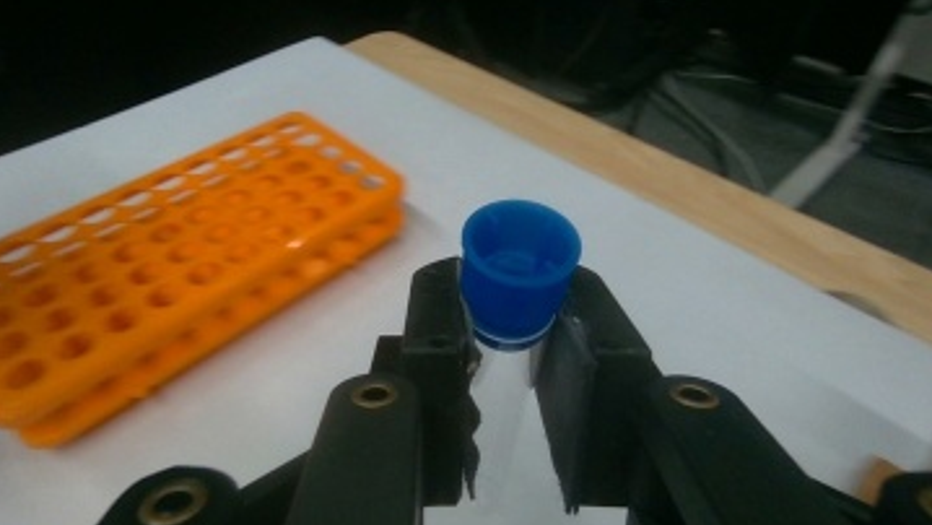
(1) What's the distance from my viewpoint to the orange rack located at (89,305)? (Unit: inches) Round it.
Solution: 11 inches
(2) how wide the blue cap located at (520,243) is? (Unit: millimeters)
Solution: 15 millimeters
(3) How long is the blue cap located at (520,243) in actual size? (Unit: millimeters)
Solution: 23 millimeters
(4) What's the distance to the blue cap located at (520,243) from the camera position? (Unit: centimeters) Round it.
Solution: 9 centimeters
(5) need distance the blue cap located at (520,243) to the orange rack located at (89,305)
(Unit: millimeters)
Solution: 274 millimeters
